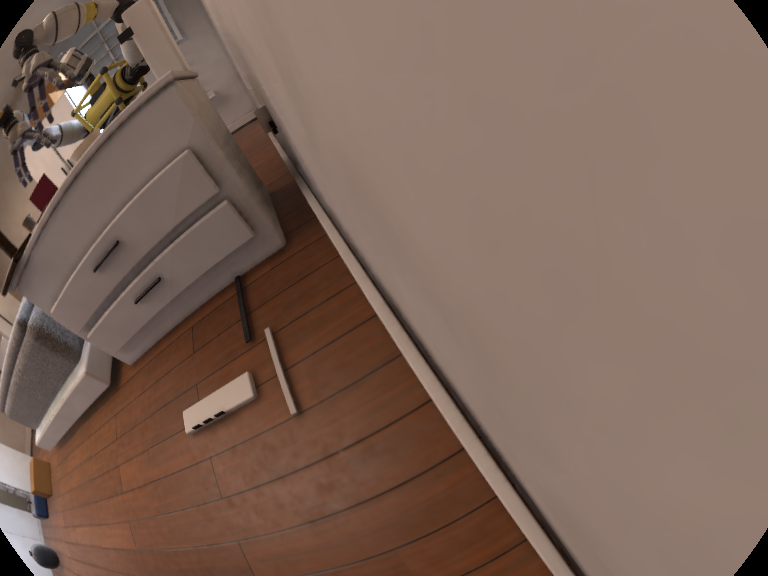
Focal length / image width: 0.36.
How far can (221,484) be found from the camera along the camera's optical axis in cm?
56.4

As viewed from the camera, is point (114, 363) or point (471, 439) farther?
point (114, 363)

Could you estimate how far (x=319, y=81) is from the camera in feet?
0.497

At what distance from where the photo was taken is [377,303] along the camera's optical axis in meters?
0.614

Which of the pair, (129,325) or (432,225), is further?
(129,325)

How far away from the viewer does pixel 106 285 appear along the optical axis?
2.086ft

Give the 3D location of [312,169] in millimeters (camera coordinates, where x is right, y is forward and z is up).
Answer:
(-167, 582, 277)

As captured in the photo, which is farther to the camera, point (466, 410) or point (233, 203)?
point (233, 203)

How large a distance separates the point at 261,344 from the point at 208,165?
0.594 metres

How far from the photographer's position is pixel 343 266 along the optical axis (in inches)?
34.95

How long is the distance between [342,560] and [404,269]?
2.239 ft

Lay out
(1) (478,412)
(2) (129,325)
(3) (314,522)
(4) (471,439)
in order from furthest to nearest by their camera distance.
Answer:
(2) (129,325), (3) (314,522), (4) (471,439), (1) (478,412)

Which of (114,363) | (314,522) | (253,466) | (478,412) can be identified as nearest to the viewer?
(478,412)

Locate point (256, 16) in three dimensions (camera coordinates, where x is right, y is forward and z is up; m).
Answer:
(-0.137, 0.165, 0.292)

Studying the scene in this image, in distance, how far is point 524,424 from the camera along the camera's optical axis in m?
0.173

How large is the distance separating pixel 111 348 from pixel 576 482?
1.539 m

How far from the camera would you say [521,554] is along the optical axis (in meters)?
0.329

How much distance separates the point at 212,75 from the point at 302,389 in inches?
134.66

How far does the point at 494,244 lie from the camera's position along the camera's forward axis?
0.308ft

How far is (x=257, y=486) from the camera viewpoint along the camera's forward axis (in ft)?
1.806

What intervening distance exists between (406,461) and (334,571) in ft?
1.181

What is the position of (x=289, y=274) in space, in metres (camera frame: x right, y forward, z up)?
(-0.339, 0.938, 0.048)

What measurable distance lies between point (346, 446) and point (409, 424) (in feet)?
0.535
